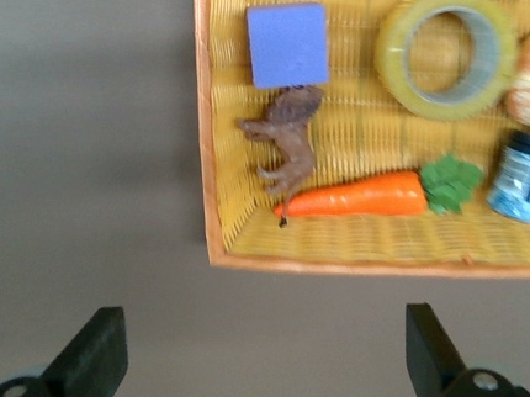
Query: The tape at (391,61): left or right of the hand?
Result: Right
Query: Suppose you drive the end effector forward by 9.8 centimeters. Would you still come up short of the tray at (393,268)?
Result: Yes
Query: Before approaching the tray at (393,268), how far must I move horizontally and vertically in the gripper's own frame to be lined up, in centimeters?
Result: Right 9.5 centimeters, down 8.1 centimeters
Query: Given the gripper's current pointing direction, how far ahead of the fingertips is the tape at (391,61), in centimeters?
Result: 24.0 centimeters
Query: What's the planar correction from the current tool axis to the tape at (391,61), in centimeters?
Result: Right 8.9 centimeters, up 9.6 centimeters
